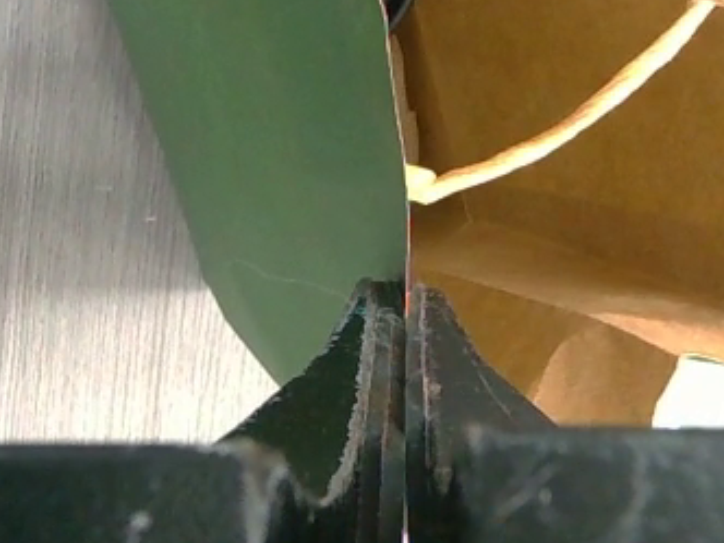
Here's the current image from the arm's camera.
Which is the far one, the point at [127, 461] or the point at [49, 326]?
the point at [49, 326]

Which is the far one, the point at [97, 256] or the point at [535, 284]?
the point at [97, 256]

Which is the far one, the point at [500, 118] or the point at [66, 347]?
the point at [66, 347]

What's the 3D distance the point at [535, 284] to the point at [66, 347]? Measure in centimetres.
21.7 centimetres

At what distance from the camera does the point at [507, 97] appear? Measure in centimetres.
29.0 centimetres

